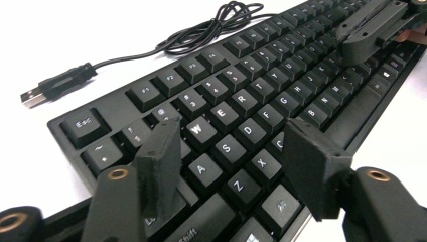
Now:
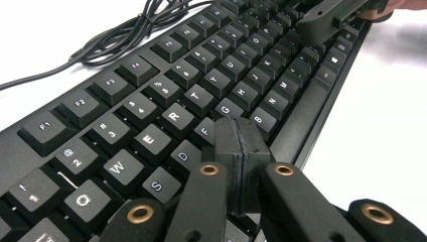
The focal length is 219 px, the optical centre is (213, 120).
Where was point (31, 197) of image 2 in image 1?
[136, 137]
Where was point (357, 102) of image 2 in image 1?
[406, 116]
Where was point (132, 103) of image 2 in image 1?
[209, 84]
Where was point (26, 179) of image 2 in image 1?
[133, 125]
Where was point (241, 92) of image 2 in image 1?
[297, 89]
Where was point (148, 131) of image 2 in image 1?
[221, 106]
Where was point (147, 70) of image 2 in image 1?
[220, 61]
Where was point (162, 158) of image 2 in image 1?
[231, 129]
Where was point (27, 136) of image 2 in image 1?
[133, 96]
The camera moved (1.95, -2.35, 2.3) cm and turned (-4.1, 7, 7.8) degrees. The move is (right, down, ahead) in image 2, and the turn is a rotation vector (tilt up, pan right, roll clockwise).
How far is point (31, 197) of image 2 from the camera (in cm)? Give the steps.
Same point in image 1: (136, 137)
Lens distortion: small
Corrected for the turn = (136, 137) rotated by (4.1, -7, -7.8) degrees = (107, 134)
Shift in x = 107 - 31 = 76 px
Pixels from centre = 107 - 213 = -106 px
Depth = (focal length × move right - pixels from centre × move ahead) / shift = (219 × 1.95 - (-106) × 2.3) / 76 = (427.05 - (-243.8)) / 76 = 670.85 / 76 = 8.8 cm
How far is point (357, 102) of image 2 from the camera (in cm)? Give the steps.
Same point in image 1: (406, 116)
Lens distortion: small
Corrected for the turn = (406, 116) rotated by (4.1, -7, -7.8) degrees = (361, 79)
Shift in y = 79 - 102 = -23 px
Pixels from centre = 79 - 120 = -41 px
Depth = (focal length × move down - pixels from centre × move ahead) / shift = (219 × (-2.35) - (-41) × 2.3) / (-23) = (-514.65 - (-94.3)) / (-23) = -420.35 / (-23) = 18.3 cm
